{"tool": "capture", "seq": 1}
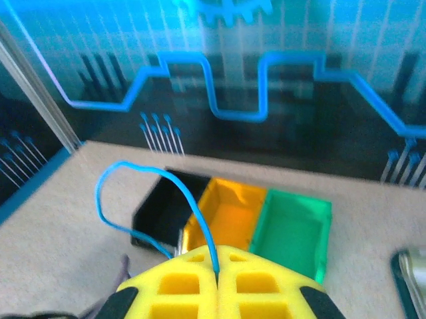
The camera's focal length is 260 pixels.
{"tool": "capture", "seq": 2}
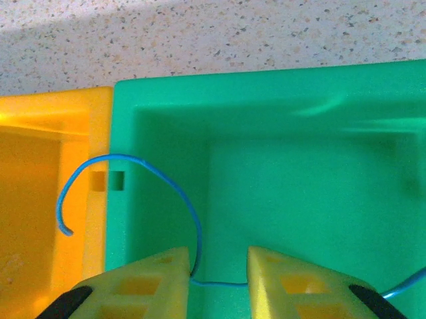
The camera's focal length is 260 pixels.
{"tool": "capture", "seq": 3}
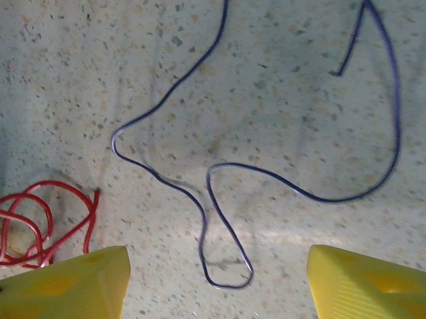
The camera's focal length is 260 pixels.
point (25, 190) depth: 0.152m
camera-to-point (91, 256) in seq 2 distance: 0.090m
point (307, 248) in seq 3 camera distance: 0.123m
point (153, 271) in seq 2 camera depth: 0.072m
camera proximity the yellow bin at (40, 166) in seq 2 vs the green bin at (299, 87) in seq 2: The green bin
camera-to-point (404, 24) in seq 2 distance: 0.131m
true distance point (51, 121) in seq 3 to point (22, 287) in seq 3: 0.103m
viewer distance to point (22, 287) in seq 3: 0.064m
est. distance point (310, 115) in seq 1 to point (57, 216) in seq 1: 0.657m
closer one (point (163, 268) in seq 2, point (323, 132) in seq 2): Point (163, 268) in seq 2
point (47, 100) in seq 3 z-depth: 0.138m
